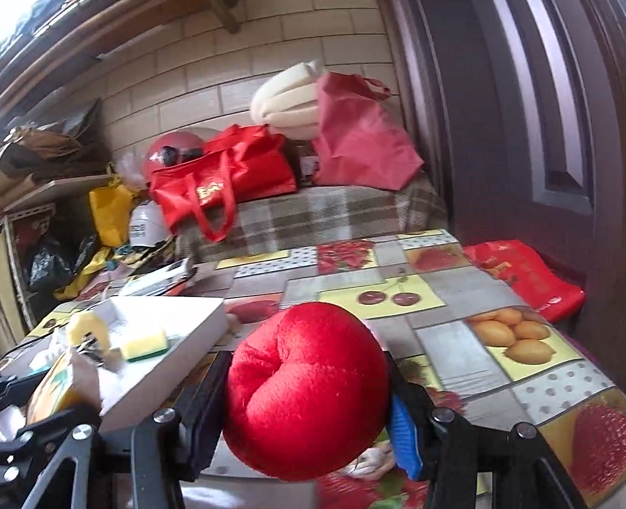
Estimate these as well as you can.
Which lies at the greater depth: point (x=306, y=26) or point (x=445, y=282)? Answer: point (x=306, y=26)
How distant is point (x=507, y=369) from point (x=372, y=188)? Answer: 558 millimeters
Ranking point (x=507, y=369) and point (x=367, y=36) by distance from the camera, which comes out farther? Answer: point (x=367, y=36)
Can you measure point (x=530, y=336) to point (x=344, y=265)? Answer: 334 millimeters
